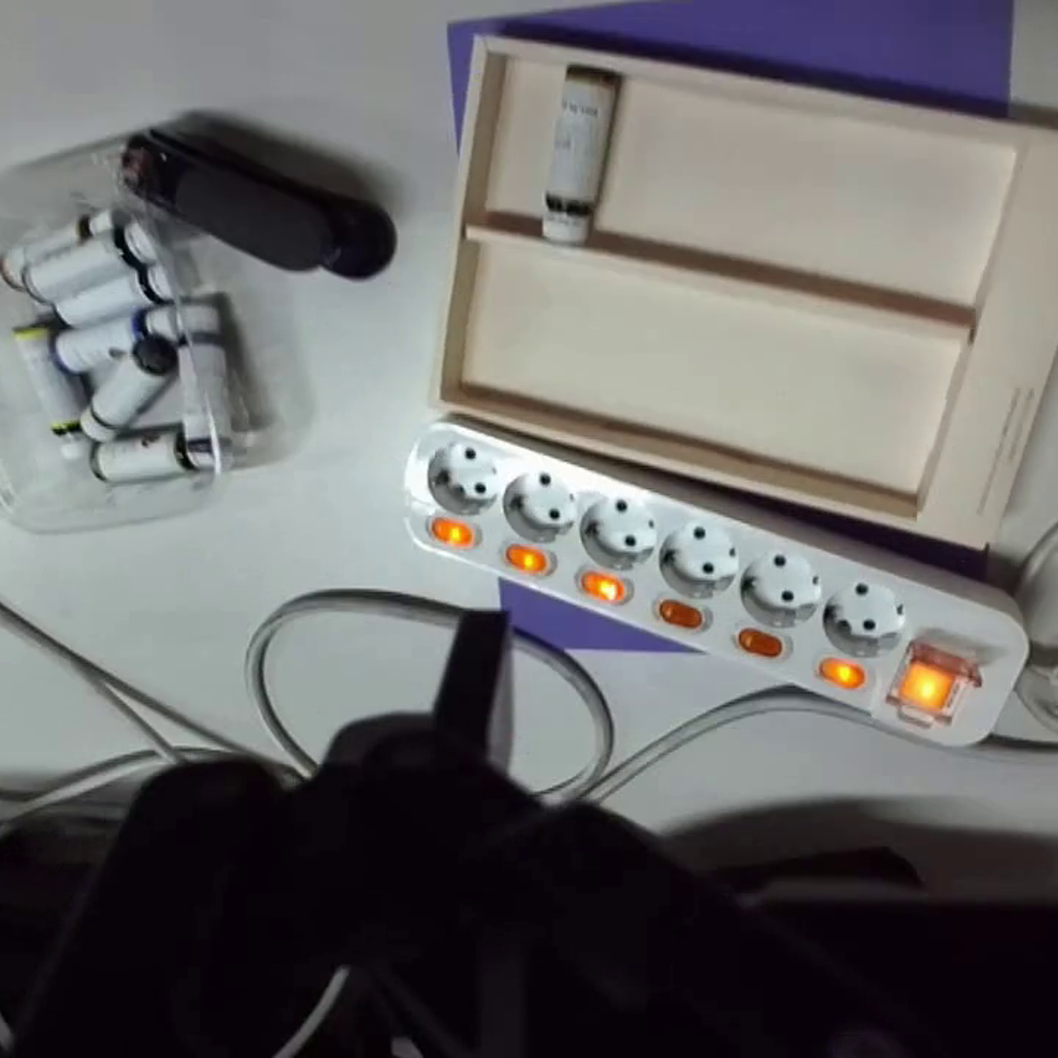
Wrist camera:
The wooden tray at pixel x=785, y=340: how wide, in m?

0.184

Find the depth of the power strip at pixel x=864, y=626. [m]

0.533

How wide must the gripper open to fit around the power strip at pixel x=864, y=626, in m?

0.078

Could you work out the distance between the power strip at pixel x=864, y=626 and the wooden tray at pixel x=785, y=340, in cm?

14.6

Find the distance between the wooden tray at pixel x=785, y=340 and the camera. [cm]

52.4

